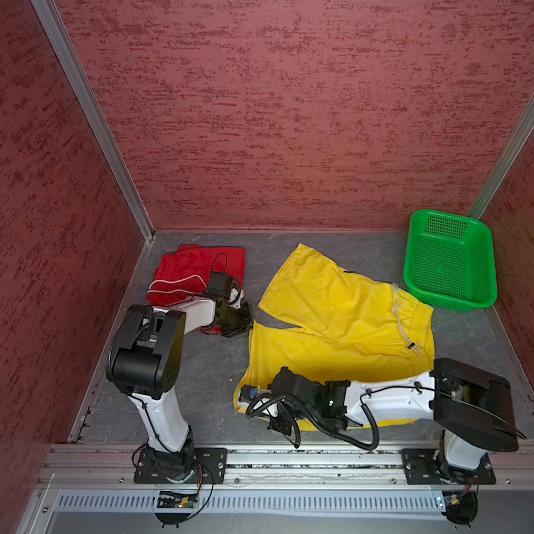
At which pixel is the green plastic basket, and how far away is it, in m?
(450, 264), 1.137 m
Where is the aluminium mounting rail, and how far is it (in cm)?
(64, 465), 77.5 cm
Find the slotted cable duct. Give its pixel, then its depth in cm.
(217, 502), 71.3 cm
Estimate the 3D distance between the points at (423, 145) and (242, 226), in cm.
68.2
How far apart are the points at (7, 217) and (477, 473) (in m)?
1.036
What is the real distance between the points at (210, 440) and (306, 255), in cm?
62.9
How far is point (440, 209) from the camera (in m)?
1.184
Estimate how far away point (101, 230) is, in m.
0.970
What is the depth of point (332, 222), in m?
1.238
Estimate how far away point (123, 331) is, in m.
0.521
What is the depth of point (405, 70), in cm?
83.2
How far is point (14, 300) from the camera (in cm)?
66.8
